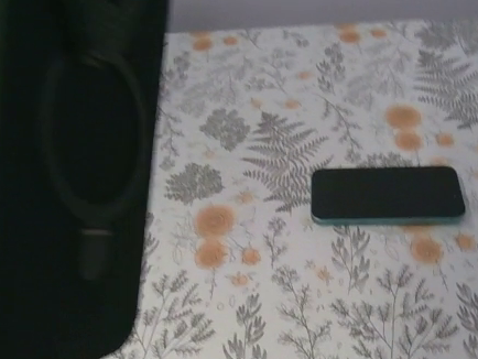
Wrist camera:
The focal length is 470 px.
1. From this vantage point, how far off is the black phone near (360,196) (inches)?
Looks like 18.5 in.
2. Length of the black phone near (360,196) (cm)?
Best guess, 14.6 cm.
